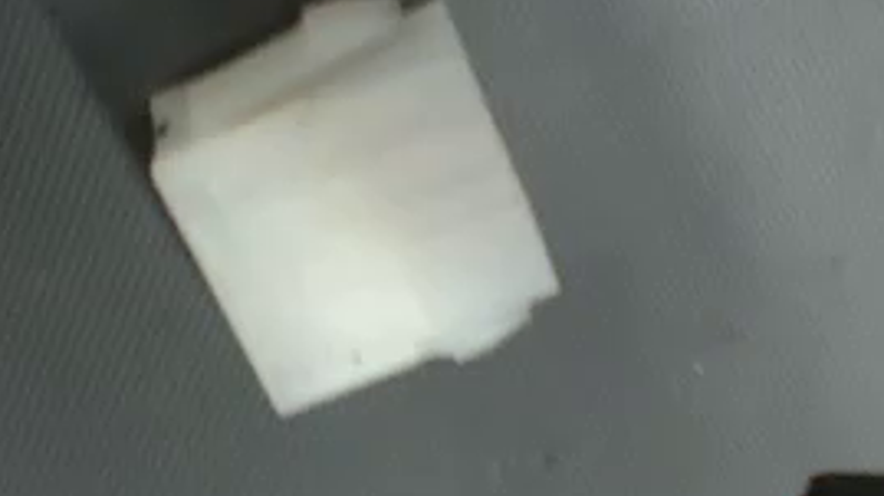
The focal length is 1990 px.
i wonder if the small white boxy plastic terminal at (336, 179) is wider than 2 in
A) No
B) Yes
A
depth from camera for the small white boxy plastic terminal at (336, 179)
A) 15.4 in
B) 9.6 in
C) 6.0 in
D) 3.8 in
C
